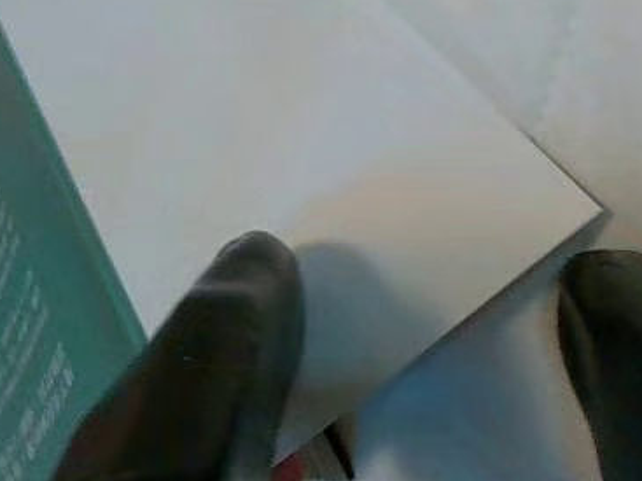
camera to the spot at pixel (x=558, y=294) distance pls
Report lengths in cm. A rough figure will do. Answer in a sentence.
Looking through the camera, the spot at pixel (x=558, y=294) is about 10 cm away.
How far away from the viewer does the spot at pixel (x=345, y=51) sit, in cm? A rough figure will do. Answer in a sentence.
The depth of the spot at pixel (x=345, y=51) is 12 cm.
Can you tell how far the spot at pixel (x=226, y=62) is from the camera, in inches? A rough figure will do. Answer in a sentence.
Looking through the camera, the spot at pixel (x=226, y=62) is about 5 in away.
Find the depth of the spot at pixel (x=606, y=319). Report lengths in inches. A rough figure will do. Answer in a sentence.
The spot at pixel (x=606, y=319) lies at roughly 3 in from the camera.
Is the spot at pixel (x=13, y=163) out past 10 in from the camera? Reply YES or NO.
NO.
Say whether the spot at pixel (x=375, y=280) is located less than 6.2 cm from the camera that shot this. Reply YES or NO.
NO.
